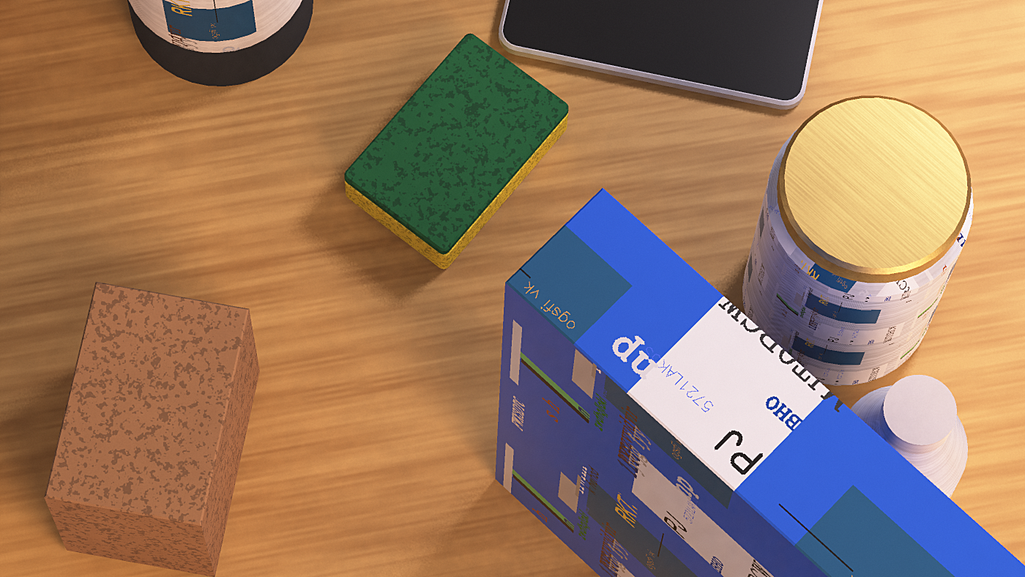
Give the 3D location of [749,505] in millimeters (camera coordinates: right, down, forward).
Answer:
(88, 81, 1207)

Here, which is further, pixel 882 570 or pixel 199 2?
pixel 199 2

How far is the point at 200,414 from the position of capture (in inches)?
55.13

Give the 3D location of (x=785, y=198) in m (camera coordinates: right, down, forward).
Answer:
(0.115, -0.038, 1.375)

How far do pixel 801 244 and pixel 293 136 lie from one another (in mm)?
285

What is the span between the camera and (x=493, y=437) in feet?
4.895

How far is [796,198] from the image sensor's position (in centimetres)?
137.4

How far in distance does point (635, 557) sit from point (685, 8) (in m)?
0.299

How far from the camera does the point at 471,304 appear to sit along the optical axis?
1.514 meters

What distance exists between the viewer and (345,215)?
1527 mm

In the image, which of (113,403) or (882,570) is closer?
(882,570)

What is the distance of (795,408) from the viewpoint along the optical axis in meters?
1.218

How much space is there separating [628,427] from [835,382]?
10.31 inches

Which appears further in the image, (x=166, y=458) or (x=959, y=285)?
(x=959, y=285)

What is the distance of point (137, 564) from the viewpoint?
1469mm

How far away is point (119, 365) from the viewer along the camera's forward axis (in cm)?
140.7

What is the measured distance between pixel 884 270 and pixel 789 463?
0.585 ft

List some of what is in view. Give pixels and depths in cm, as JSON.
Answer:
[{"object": "box", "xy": [154, 429], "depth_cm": 139.8}, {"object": "jar", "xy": [858, 237], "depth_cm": 136.9}]
